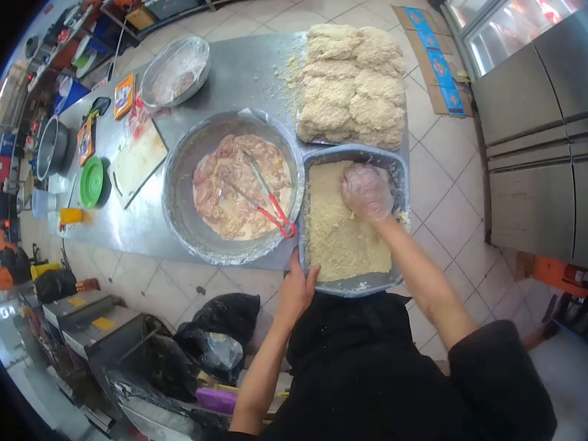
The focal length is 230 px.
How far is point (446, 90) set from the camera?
3.957ft

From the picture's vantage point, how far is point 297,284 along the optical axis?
0.48m

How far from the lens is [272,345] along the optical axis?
1.361ft

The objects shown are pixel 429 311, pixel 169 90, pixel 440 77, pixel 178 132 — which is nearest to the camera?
pixel 429 311

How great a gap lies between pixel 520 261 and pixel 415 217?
116.1 cm

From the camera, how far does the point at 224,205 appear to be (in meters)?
0.62

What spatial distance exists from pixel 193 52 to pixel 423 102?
144.7 cm

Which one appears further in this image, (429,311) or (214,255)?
(214,255)

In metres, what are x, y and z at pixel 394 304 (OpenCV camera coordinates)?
(0.243, 0.209, 0.489)

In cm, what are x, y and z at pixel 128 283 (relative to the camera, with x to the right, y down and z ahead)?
(-147.1, 54.3, 154.2)

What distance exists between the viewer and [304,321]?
0.55 metres

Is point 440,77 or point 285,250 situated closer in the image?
point 285,250

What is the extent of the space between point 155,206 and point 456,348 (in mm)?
848

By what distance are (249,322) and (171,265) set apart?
0.73 metres

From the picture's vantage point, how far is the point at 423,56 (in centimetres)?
120.1

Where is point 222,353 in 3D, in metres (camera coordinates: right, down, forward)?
(-0.409, 0.724, 1.046)

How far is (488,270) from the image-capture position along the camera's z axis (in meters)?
1.22

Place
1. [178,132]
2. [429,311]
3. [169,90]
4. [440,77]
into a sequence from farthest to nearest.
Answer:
[440,77]
[178,132]
[169,90]
[429,311]

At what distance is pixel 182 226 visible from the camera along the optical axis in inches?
21.32

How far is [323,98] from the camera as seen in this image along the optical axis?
0.46 meters

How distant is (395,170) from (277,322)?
0.45m

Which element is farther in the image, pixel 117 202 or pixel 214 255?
pixel 117 202

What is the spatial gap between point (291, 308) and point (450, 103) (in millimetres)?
1726
